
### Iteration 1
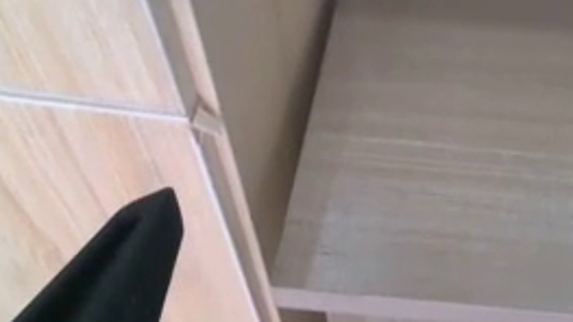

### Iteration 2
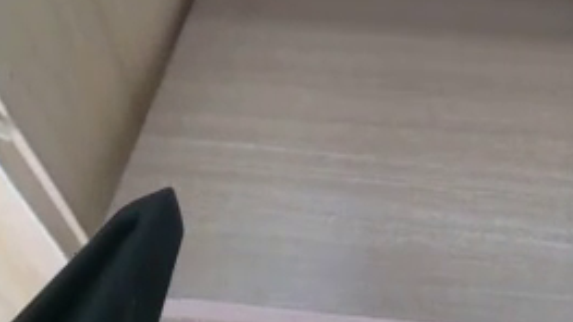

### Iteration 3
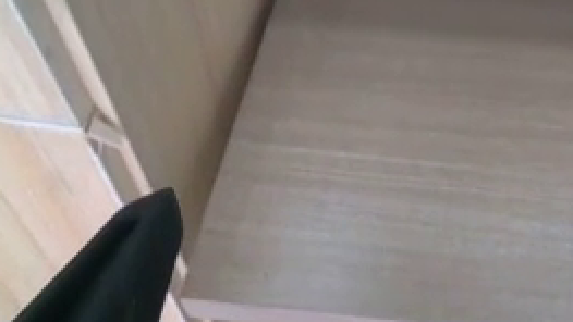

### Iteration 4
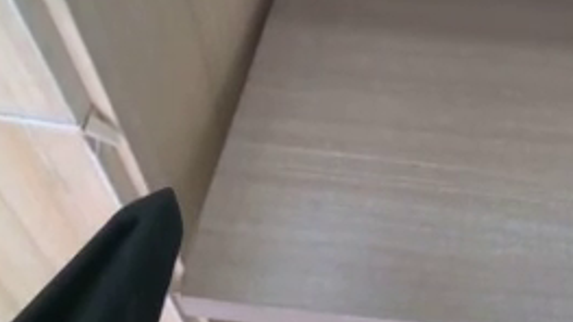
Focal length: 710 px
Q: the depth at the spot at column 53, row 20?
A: It's 0.372 metres away.
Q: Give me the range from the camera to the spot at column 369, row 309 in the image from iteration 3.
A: I'd say 0.430 metres.
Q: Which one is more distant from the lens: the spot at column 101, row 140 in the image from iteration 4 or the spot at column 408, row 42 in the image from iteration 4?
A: The spot at column 408, row 42 in the image from iteration 4 is the more distant one.
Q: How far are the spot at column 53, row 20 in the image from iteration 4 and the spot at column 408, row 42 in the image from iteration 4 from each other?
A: 0.293 metres or so.
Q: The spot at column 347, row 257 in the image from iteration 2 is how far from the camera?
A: The spot at column 347, row 257 in the image from iteration 2 sits about 0.458 metres away.
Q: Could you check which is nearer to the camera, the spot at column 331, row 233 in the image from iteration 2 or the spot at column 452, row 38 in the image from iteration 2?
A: the spot at column 331, row 233 in the image from iteration 2
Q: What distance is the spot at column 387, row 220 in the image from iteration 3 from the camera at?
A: Its depth is about 0.471 metres.
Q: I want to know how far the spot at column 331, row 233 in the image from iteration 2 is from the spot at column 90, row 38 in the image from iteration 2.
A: That's roughly 0.207 metres.
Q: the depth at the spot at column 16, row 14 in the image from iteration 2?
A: The depth is 0.440 metres.
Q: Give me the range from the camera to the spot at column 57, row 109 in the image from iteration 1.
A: Somewhere near 0.425 metres.
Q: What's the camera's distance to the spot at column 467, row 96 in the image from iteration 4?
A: 0.538 metres, roughly.
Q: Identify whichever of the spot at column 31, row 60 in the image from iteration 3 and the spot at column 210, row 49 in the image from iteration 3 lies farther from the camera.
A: The spot at column 210, row 49 in the image from iteration 3 is farther.
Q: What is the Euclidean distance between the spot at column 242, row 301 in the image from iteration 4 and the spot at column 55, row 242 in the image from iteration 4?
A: Best guess: 0.154 metres.
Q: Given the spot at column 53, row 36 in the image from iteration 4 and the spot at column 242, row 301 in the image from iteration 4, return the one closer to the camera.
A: The spot at column 53, row 36 in the image from iteration 4.
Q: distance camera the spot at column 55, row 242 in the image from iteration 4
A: Around 0.522 metres.
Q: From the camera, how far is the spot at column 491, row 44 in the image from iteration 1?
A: About 0.564 metres.
